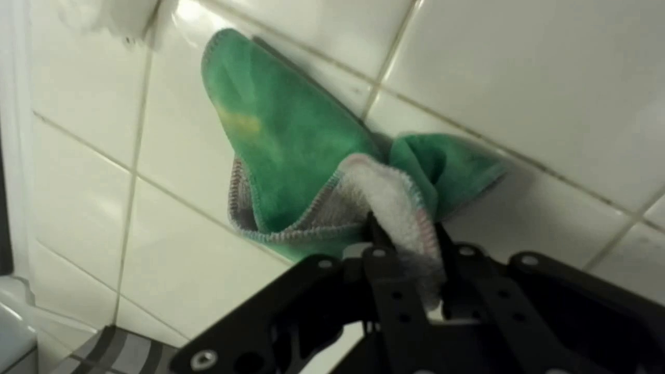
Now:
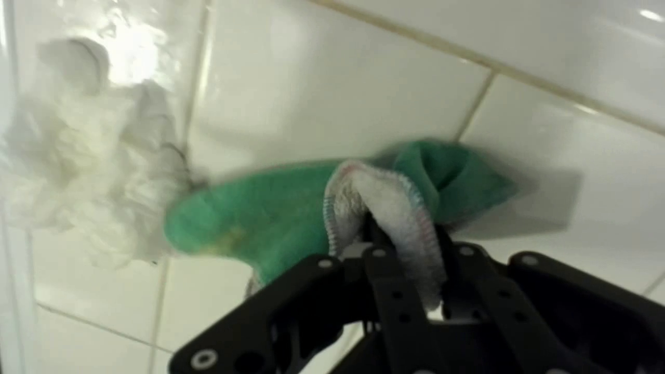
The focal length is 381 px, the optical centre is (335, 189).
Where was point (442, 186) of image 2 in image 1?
moved
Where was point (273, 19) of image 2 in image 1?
out of view
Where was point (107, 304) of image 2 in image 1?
[93, 113]
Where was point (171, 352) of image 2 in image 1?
[149, 182]
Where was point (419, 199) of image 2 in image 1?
moved
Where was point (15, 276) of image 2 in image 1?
[15, 75]
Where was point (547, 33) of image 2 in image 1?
out of view
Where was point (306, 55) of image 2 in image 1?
out of view
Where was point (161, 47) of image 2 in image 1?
out of view
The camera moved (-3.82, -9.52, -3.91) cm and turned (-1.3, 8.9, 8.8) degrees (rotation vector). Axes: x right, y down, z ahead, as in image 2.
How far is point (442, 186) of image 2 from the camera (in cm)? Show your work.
In image 1: it moved, so can't triangulate
Estimated depth ≈ 15.2 cm
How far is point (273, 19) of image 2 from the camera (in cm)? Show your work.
In image 1: out of view, so can't triangulate
Estimated depth ≈ 14.5 cm
